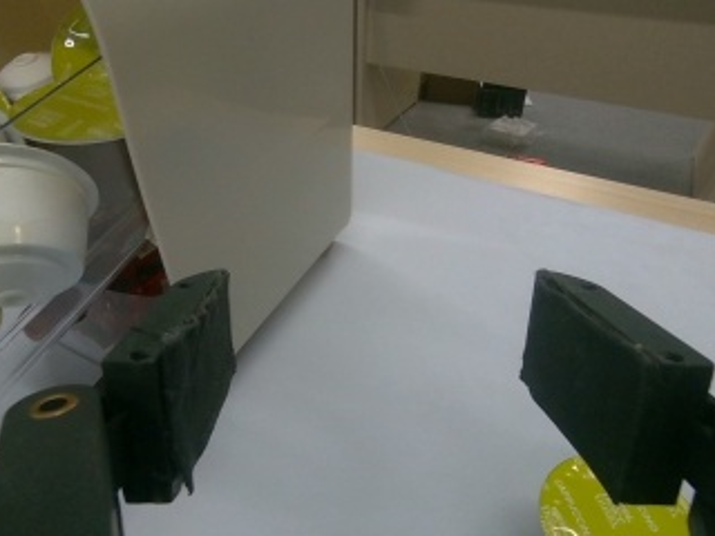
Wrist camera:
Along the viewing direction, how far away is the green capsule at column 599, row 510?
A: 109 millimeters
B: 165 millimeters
B
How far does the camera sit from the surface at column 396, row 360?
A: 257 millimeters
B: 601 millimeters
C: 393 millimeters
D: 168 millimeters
A
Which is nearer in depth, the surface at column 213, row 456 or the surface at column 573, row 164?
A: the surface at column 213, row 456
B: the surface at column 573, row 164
A
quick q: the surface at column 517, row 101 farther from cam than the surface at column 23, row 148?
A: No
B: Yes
B
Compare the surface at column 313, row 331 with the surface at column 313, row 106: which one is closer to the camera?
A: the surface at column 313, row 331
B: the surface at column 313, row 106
B
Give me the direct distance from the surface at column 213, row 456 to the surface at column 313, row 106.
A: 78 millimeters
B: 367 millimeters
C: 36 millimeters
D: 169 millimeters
D
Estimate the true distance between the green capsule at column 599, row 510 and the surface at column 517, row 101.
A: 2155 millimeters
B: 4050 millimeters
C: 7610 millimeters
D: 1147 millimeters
A
